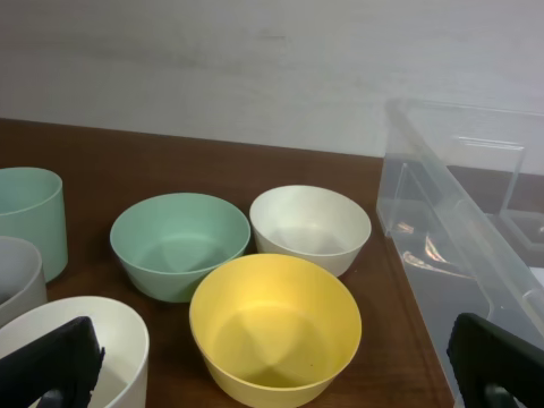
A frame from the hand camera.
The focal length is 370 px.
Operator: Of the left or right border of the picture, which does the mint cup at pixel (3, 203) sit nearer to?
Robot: Left.
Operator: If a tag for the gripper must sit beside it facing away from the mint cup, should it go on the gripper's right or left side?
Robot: Right.
